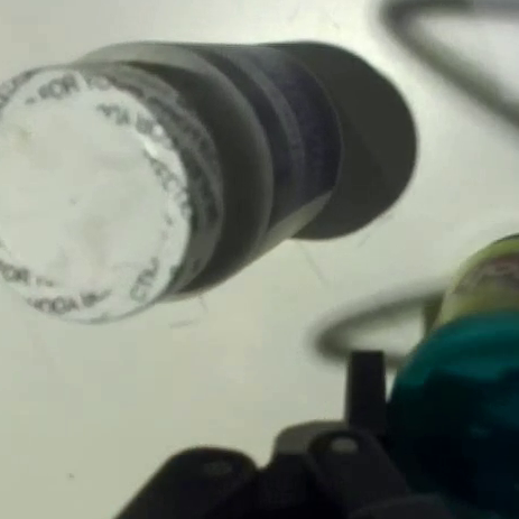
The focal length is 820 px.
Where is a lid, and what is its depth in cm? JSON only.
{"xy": [90, 159], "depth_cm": 12.2}
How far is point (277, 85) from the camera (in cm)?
16.0
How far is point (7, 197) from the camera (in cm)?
12.8
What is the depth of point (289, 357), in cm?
21.8
